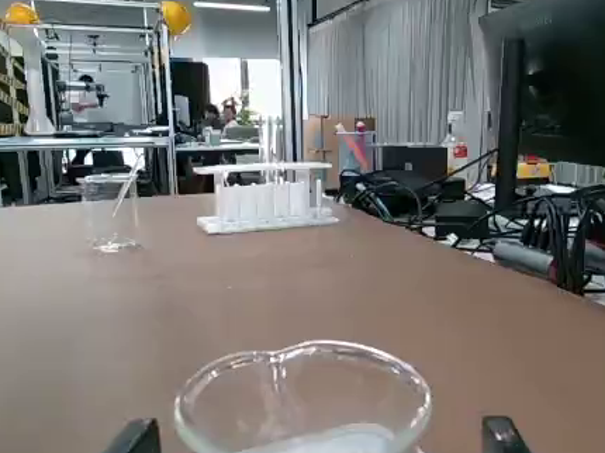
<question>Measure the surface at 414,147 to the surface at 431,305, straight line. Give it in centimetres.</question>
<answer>Estimated: 74.6 cm.</answer>
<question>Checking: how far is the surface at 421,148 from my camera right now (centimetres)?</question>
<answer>I'd estimate 117.9 cm.</answer>
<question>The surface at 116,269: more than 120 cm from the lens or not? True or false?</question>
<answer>False</answer>
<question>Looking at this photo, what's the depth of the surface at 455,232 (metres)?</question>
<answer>About 0.822 m.</answer>
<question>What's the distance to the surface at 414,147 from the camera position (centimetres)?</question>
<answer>Roughly 119.1 cm from the viewpoint.</answer>
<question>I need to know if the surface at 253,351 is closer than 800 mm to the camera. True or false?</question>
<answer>True</answer>
